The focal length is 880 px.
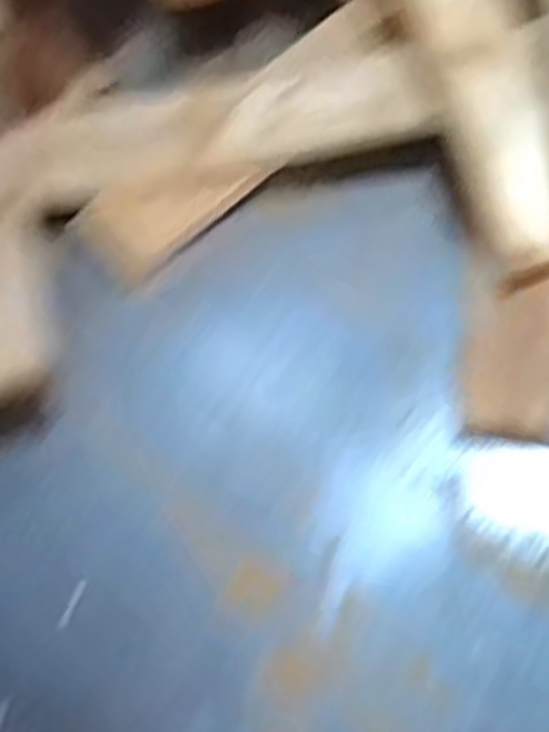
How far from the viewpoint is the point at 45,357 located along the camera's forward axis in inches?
29.00

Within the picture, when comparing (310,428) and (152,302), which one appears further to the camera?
(152,302)

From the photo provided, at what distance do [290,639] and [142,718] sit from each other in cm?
10.2

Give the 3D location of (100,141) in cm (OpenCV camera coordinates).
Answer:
(-14.3, -18.9, 76.6)

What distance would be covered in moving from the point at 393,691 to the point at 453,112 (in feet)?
1.469

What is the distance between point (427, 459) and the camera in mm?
648

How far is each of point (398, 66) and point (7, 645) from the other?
526 mm

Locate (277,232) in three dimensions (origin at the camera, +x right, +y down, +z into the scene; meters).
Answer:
(0.004, -0.113, 0.748)

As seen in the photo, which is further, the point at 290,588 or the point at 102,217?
the point at 102,217

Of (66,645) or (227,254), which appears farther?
(227,254)

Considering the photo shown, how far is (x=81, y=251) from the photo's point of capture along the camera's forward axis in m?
0.759

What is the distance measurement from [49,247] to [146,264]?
0.254ft

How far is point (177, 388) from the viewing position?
0.708m

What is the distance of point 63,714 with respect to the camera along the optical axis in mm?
607

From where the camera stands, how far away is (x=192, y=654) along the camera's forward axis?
61.3 centimetres

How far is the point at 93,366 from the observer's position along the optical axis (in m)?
0.734

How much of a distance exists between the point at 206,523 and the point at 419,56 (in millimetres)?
412

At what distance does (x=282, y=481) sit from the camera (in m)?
0.647

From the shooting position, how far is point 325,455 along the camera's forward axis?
657 millimetres

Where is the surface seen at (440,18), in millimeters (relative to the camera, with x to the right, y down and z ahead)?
(137, -289, 708)

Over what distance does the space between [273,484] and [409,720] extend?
18.2 centimetres
